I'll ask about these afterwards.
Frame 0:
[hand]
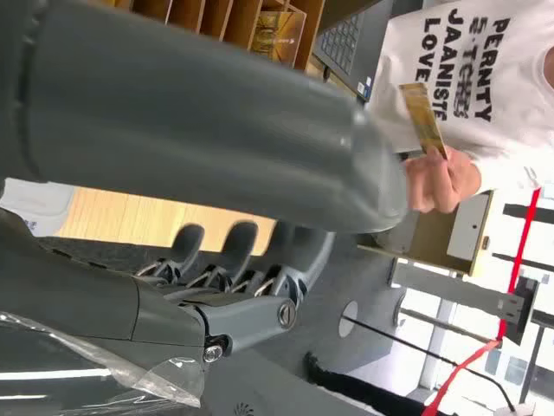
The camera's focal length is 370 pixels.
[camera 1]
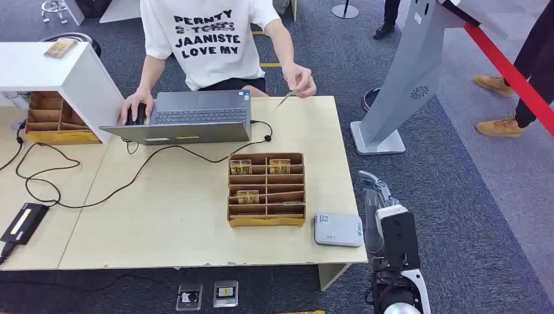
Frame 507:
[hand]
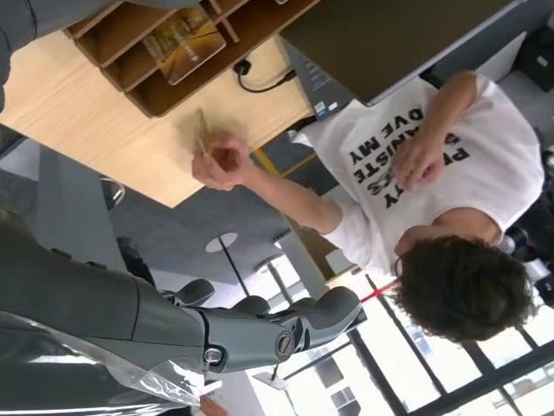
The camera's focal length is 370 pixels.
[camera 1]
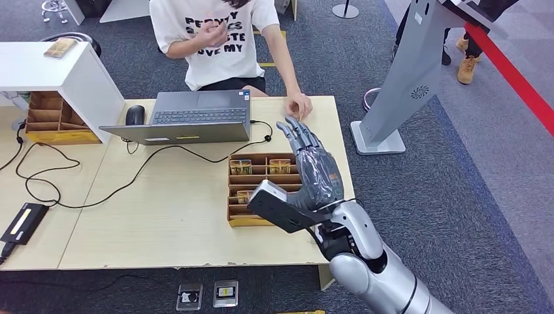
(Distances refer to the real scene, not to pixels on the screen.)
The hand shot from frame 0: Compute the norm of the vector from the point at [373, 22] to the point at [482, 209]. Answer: roughly 196.8 cm
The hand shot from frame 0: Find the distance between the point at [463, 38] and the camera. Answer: roughly 78.4 cm
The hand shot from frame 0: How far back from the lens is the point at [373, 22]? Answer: roughly 69.3 cm
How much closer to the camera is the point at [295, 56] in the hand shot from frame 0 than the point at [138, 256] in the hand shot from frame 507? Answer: 211.2 cm
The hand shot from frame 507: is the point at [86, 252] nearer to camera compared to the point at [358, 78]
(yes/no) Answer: no
